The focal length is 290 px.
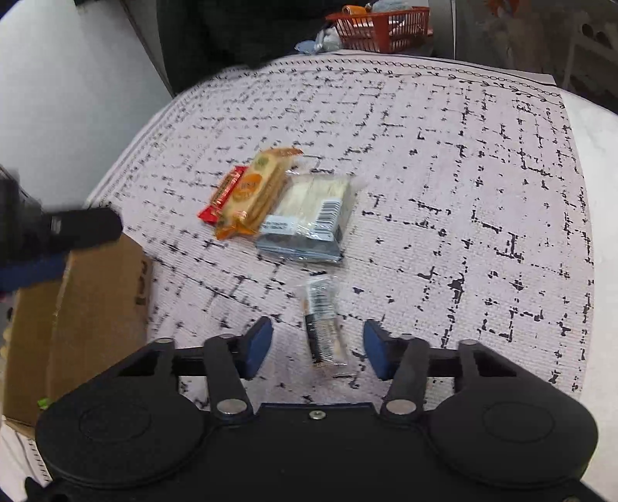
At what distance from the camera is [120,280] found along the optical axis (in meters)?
0.204

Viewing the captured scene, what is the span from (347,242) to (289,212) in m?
0.048

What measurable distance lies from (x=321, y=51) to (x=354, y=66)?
0.125 meters

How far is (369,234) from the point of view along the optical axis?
0.690 ft

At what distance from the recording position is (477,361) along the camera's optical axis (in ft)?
0.255

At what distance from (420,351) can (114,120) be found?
159.0 centimetres

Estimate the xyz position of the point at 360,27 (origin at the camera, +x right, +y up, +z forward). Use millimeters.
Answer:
(74, 391, 378)

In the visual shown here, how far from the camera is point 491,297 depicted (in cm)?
16.4

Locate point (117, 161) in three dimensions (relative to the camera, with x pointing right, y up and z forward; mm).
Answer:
(-375, 174, 425)

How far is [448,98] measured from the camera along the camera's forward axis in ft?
0.894

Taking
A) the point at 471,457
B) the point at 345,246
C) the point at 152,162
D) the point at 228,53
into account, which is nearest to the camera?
the point at 471,457

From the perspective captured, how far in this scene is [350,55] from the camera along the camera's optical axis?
0.385 meters

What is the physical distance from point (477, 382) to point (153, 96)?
5.654 feet

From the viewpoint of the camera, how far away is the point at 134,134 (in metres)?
1.193

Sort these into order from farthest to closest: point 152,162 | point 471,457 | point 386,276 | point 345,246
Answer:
point 152,162 > point 345,246 > point 386,276 > point 471,457

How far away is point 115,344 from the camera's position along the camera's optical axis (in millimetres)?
166

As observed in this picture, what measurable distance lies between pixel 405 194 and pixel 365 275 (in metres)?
0.077

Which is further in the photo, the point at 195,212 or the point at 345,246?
the point at 195,212

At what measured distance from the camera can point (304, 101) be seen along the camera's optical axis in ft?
1.108

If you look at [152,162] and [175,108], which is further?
[175,108]

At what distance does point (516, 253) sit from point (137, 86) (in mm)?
1665

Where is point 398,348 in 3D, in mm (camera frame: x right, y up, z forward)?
(28, -33, 94)

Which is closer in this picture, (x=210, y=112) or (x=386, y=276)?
(x=386, y=276)
